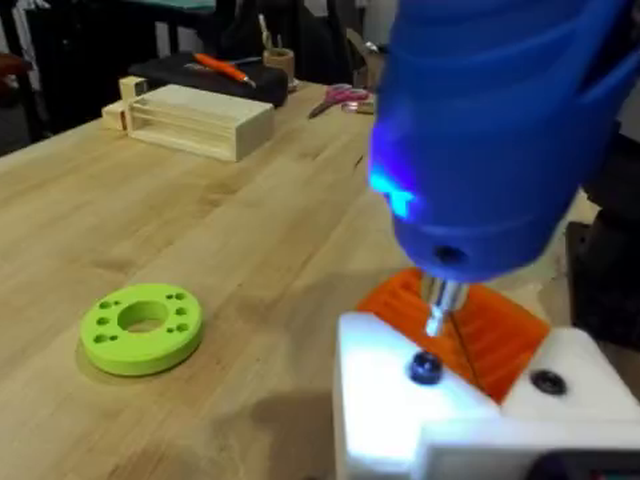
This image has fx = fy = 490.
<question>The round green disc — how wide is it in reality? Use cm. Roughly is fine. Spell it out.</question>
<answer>nine centimetres</answer>
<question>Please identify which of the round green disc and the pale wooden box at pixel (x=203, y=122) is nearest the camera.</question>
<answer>the round green disc</answer>
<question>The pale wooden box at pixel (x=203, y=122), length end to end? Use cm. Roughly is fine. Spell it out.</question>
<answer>twenty-one centimetres</answer>
